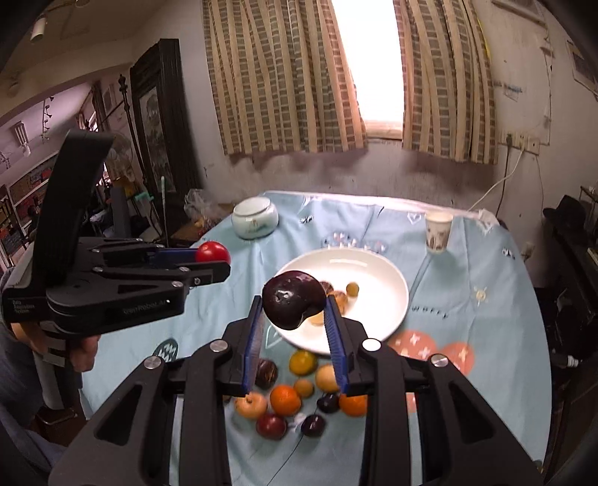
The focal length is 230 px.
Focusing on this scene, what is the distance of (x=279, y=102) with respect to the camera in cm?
100.7

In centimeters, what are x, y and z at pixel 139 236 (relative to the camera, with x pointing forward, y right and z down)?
(223.0, -182.8, -9.2)

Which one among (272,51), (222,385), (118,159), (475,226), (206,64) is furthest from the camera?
(118,159)

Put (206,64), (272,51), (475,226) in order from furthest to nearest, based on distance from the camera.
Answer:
(206,64), (272,51), (475,226)

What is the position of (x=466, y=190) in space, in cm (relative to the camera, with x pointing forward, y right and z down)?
(91.0, 86.7, -27.2)

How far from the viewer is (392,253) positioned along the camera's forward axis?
50.0 cm

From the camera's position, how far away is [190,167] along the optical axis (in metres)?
1.575

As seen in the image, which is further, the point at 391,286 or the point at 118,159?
the point at 118,159

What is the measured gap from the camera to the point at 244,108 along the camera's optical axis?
1112 millimetres

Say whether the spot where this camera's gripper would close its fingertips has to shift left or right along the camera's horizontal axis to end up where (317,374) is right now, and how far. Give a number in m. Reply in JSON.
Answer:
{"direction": "right", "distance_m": 0.029}

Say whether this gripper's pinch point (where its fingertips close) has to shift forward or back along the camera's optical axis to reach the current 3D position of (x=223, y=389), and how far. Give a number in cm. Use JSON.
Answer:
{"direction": "back", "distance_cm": 6.9}

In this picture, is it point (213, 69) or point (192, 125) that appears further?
point (192, 125)

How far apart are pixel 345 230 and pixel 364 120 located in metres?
0.727

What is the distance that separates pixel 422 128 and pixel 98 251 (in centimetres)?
108.9

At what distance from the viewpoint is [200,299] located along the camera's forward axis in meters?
0.465

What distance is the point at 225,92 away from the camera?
1.137m

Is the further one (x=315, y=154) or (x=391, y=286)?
(x=315, y=154)

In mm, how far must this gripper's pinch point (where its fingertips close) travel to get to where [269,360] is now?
227

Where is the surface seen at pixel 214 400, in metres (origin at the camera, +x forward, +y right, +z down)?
(0.048, -0.022, 0.042)

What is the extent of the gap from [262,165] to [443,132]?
1064mm

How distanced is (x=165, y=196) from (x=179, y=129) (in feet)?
1.846

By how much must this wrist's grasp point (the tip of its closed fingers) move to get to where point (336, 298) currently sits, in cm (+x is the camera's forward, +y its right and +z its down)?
(24.6, 6.8, 5.5)

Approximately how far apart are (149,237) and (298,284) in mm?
2518

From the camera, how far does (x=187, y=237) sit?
1.319m

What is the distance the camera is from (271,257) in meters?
0.556

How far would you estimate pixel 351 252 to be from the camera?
1.592 feet

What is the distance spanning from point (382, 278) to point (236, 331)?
1.281 ft
